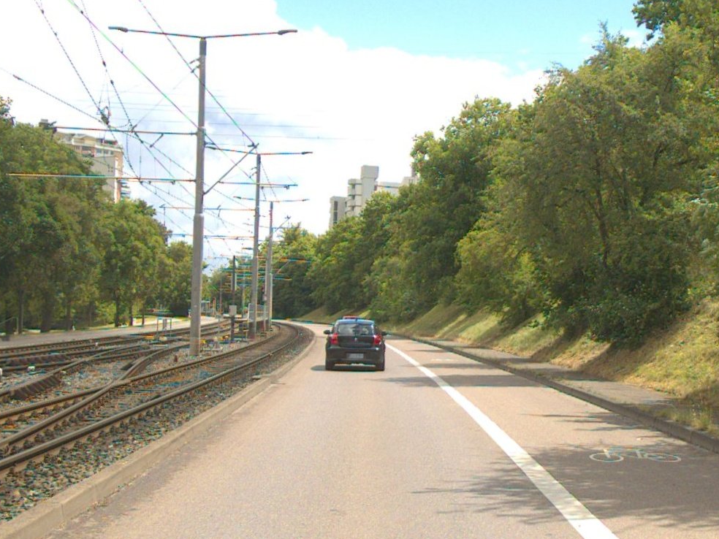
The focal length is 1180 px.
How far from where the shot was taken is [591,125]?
29249mm

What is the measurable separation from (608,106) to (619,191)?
273cm

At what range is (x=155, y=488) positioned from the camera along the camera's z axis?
34.5 feet

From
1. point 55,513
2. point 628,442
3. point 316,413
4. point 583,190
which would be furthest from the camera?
point 583,190

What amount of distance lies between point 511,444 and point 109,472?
5842mm

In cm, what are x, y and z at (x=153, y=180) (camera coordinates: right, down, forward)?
(-716, -297, 4179)

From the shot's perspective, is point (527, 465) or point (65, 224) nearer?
point (527, 465)

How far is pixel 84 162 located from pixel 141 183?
1298 inches

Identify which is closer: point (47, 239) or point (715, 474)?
point (715, 474)

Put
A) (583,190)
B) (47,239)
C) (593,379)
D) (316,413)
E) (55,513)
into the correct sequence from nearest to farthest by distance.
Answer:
(55,513)
(316,413)
(593,379)
(583,190)
(47,239)

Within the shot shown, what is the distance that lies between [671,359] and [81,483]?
1802cm

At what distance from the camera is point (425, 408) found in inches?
790

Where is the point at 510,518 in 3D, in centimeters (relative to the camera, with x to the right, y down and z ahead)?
(118, 186, 910)

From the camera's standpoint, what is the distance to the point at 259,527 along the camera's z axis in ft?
28.5

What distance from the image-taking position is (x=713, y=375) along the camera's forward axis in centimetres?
2180

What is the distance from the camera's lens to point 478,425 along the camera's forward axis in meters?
17.1

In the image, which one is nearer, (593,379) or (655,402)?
(655,402)

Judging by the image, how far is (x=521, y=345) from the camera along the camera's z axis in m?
46.0

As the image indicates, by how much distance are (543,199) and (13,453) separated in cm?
1961

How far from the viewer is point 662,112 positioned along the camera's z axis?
2936cm

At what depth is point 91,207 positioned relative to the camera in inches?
2910

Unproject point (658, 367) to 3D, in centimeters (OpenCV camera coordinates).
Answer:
(656, 205, 2552)

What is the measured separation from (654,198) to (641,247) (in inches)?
93.8
